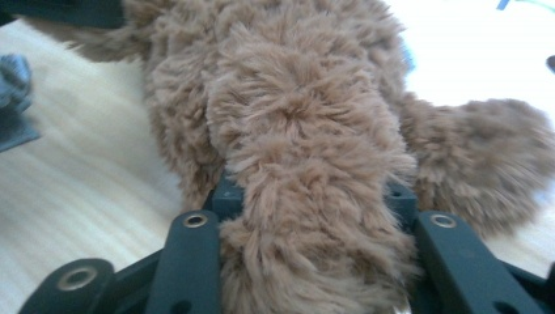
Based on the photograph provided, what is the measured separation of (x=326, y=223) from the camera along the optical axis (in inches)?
2.76

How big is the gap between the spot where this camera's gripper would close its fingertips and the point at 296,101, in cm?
3.4

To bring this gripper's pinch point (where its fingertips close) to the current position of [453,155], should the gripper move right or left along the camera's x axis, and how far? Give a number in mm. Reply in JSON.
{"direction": "right", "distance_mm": 72}

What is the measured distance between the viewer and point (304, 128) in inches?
3.30

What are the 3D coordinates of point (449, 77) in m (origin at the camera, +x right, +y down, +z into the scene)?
(0.150, -0.069, 0.246)

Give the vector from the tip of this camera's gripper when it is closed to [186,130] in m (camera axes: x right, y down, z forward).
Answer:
(-0.045, -0.017, 0.001)

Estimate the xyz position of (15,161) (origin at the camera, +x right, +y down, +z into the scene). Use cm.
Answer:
(-18.8, 0.3, 20.3)

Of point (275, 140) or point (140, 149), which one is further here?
point (140, 149)

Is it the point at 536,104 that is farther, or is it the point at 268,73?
the point at 536,104

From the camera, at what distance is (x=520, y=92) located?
23.3 centimetres

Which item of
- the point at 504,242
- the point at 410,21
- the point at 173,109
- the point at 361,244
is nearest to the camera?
the point at 361,244

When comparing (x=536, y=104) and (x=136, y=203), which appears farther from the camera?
(x=536, y=104)

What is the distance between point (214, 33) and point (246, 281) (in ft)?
0.341

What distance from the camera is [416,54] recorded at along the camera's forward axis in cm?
26.9

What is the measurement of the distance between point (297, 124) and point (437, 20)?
31.2 cm

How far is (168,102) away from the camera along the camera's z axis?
0.403 feet

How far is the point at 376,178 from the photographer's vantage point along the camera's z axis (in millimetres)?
77

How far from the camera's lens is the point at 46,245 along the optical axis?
16.4 centimetres

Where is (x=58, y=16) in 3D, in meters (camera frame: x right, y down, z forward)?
(-0.105, -0.068, 0.136)

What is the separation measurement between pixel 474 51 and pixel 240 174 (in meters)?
0.294

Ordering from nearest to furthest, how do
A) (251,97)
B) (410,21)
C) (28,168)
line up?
(251,97)
(28,168)
(410,21)

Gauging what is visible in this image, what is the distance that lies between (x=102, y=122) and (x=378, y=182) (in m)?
0.225

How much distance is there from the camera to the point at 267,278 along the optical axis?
6.4 cm

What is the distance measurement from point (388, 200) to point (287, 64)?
0.054 meters

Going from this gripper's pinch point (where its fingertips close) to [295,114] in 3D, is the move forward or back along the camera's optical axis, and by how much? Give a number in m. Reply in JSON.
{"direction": "back", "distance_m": 0.025}

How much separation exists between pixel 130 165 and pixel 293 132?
0.156m

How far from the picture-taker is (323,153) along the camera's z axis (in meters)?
0.079
